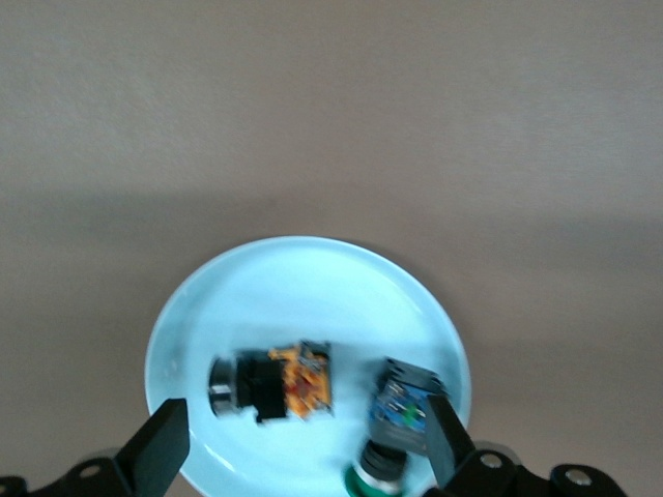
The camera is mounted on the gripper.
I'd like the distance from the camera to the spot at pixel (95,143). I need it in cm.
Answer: 22.7
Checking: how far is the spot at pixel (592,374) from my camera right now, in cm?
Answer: 23.7
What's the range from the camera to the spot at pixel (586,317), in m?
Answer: 0.230
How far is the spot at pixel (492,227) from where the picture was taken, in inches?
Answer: 8.8
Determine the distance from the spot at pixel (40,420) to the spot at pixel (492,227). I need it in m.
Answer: 0.311
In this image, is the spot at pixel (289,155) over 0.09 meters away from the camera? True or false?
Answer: True
